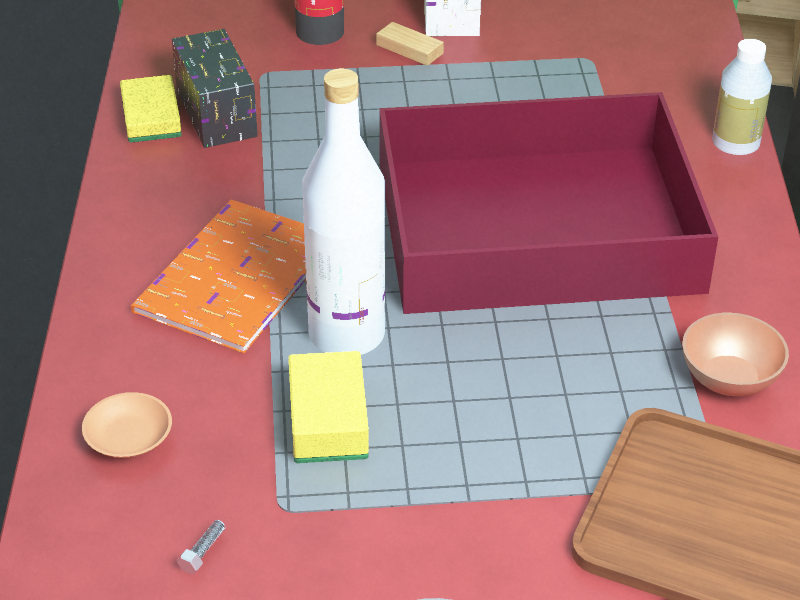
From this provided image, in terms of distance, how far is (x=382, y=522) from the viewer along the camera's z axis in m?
1.479

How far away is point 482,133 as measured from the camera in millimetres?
1849

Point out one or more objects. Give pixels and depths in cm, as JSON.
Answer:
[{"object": "bowl", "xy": [734, 353], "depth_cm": 163.2}]

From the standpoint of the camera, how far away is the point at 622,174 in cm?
185.1

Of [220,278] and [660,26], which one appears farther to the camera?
[660,26]

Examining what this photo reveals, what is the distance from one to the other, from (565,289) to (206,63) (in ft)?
1.665

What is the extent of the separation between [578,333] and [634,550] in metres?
0.282

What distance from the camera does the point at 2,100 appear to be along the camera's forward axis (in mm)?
3132

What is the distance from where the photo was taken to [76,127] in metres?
3.069

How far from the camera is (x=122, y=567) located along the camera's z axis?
1.440 metres

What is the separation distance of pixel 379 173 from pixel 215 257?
0.273 m

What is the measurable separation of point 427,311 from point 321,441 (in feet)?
0.753

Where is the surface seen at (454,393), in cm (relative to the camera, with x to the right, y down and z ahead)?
(5.2, 8.9, 159.7)

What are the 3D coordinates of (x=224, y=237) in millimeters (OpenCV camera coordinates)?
(-185, -66, 1755)

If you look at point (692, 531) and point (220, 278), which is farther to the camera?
point (220, 278)

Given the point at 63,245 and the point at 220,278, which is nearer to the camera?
the point at 220,278

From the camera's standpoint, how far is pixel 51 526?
58.03 inches

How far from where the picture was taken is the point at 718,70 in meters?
2.015
